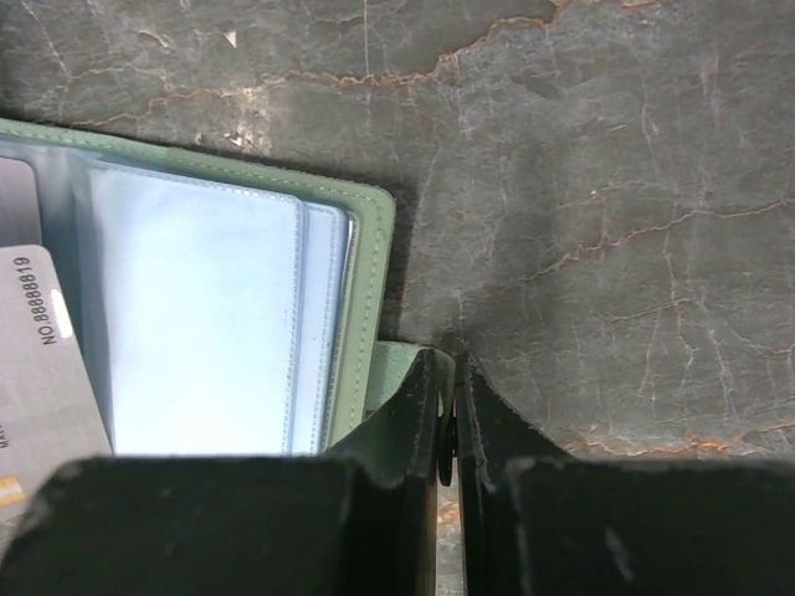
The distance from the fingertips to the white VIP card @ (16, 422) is 116 millimetres.
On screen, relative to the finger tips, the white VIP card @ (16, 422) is lower.
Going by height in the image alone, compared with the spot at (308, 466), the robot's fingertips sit higher.
